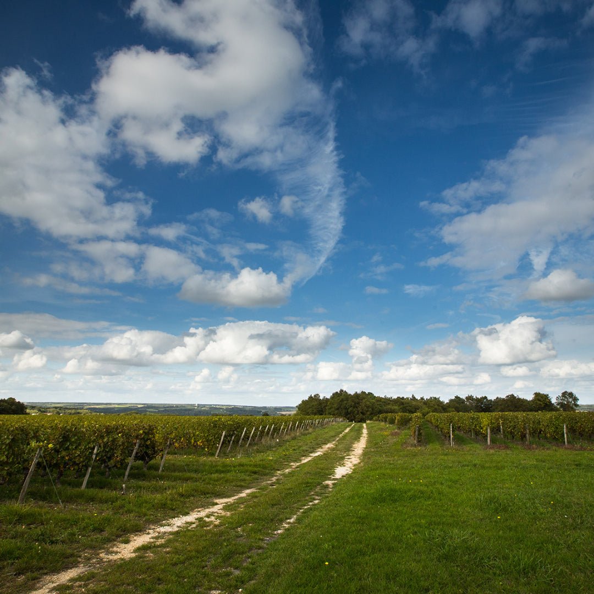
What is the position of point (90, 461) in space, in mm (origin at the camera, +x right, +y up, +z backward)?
(-7690, -6134, -13242)

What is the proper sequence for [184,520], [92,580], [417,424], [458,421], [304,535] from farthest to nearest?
1. [458,421]
2. [417,424]
3. [184,520]
4. [304,535]
5. [92,580]

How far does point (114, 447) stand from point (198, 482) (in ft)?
12.0

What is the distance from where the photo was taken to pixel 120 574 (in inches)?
257

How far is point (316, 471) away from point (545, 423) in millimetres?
22607

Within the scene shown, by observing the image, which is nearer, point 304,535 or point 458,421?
point 304,535

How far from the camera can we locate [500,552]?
7117mm

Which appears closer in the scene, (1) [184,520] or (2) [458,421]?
(1) [184,520]

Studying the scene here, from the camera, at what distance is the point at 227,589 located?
6.01 m

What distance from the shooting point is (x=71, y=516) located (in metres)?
9.30

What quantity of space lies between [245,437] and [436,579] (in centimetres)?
2483

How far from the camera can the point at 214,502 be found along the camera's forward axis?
39.5 ft

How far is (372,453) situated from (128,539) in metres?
19.6

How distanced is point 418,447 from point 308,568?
73.4 feet

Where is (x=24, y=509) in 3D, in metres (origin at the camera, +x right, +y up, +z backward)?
(-7.03, -5.49, -9.18)

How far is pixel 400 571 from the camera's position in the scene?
21.1ft

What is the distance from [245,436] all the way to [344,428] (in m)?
36.1

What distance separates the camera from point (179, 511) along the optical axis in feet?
35.5

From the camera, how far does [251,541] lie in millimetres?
8180

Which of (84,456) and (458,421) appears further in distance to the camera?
(458,421)

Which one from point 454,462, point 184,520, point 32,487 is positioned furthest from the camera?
point 454,462

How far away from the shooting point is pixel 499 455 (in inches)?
812

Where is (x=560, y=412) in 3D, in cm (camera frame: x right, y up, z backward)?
(2312, -1012, -3123)
